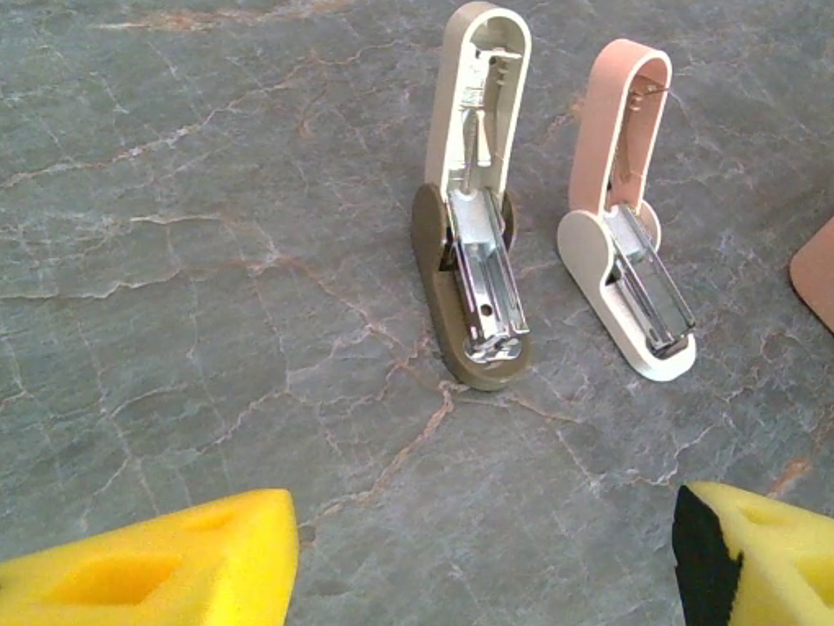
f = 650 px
**Relative to my fingertips, how far to the side is the tiny pink-and-white hinged stapler at column 609, row 234? A rough figure will do. Don't use digits.**
Right forty-one millimetres.

**How far should the end effector advance along its axis to be level with the tiny pink-and-white hinged stapler at column 609, row 234? A rough figure will do. Don't use digits.**
One hundred thirty-two millimetres.

